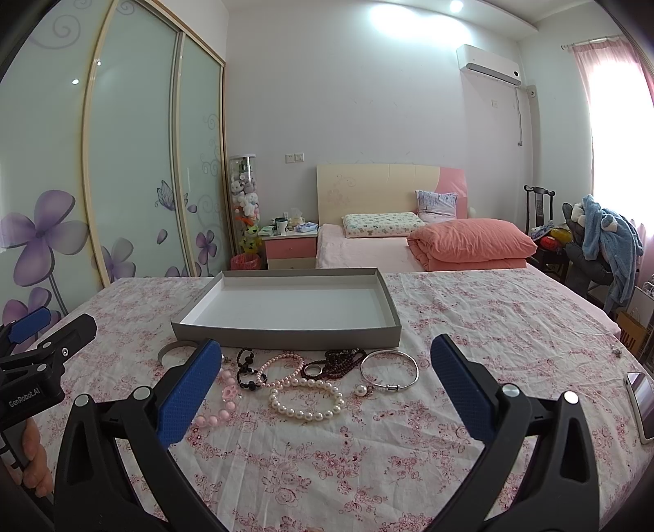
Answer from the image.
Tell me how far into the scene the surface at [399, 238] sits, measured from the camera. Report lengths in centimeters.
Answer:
185.8 cm
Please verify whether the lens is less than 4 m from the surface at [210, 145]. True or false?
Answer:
True
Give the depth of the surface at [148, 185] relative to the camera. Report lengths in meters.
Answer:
1.134 m
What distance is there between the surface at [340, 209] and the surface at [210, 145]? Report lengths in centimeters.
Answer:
132.2 cm
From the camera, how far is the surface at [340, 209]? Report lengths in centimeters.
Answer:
226.8 cm
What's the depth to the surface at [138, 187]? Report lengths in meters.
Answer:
1.047 m
